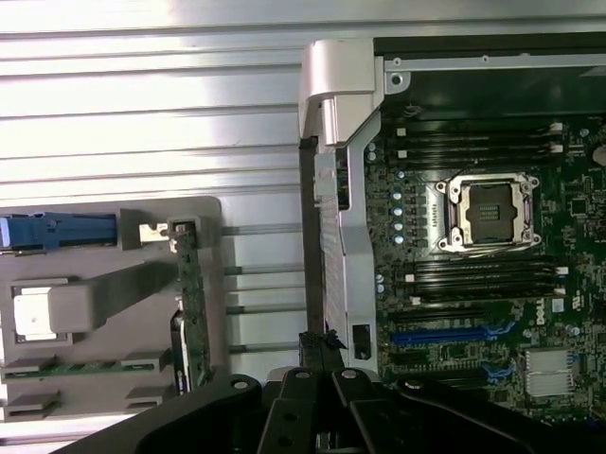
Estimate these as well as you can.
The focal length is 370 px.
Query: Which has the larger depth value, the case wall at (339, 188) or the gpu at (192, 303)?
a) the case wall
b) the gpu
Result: b
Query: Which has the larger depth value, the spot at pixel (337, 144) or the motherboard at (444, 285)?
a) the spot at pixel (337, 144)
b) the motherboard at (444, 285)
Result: b
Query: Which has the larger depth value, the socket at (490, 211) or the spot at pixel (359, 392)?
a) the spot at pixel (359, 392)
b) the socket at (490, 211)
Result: b
